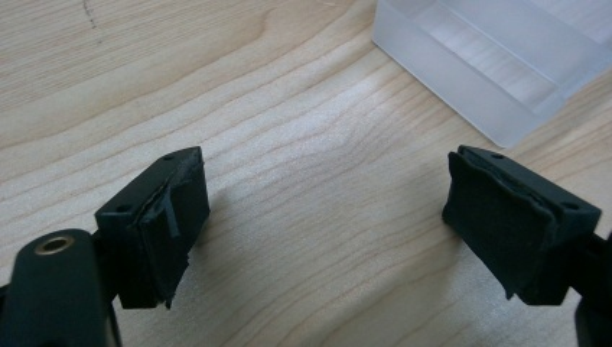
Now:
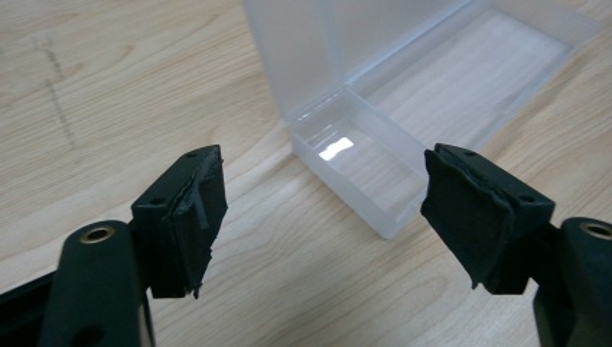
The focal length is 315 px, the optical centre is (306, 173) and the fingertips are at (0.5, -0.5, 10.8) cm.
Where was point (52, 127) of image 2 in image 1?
[68, 3]
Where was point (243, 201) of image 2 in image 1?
[309, 95]
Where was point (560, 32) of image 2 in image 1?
out of view
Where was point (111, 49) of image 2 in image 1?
out of view
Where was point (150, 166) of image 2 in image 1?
[188, 51]
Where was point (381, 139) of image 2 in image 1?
[487, 31]
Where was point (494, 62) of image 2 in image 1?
out of view
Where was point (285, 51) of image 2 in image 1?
out of view
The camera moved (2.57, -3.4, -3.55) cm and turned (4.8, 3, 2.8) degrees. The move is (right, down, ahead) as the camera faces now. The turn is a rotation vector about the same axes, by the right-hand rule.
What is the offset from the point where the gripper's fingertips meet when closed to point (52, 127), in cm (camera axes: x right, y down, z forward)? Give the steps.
Same point in image 1: (68, 3)
Lens distortion: small
Without the rotation = (68, 3) rotated by (-4.8, -3, -2.8) degrees = (44, 41)
Disparity in y = 41 - 127 = -86 px
Pixels from centre = 41 - 173 = -132 px
Depth = (focal length · move down - pixels from centre · move ahead) / disparity = (315 · (-3.4) - (-132) · (-3.55)) / (-86) = (-1071 - 468.6) / (-86) = -1539.6 / (-86) = 17.9 cm
Right of the camera ≈ -14.6 cm
Down from the camera ≈ -2.6 cm
From the fingertips = (right, down, depth) - fingertips = (-14.6, -2.6, 17.9) - (0.5, -0.5, 10.8) = (-15.1, -2.1, 7.1) cm
Between the fingers? no
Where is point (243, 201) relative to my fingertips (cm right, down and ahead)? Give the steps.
Same point in image 1: (309, 95)
Lens distortion: small
Without the rotation = (309, 95) rotated by (-4.8, -3, -2.8) degrees = (289, 123)
Disparity in y = 123 - 201 = -78 px
Pixels from centre = 123 - 173 = -50 px
Depth = (focal length · move down - pixels from centre · move ahead) / disparity = (315 · (-3.4) - (-50) · (-3.55)) / (-78) = (-1071 - 177.5) / (-78) = -1248.5 / (-78) = 16.0 cm
Right of the camera = (x - centre x) · depth / focal length = (243 - 306) · 16.0 / 315 = -3.2 cm
Down from the camera = (y - centre y) · depth / focal length = (201 - 173) · 16.0 / 315 = 1.4 cm
From the fingertips = (right, down, depth) - fingertips = (-3.2, 1.4, 16.0) - (0.5, -0.5, 10.8) = (-3.7, 1.9, 5.2) cm
Between the fingers? no
